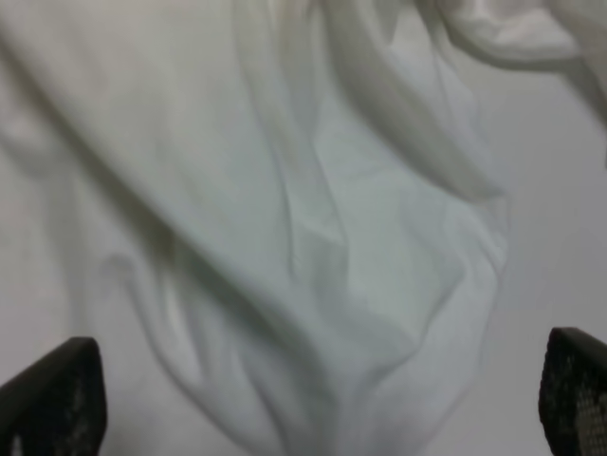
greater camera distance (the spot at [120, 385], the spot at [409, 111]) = The spot at [409, 111]
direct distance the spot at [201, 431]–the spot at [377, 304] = 8.3 centimetres
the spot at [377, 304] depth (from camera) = 23.6 centimetres
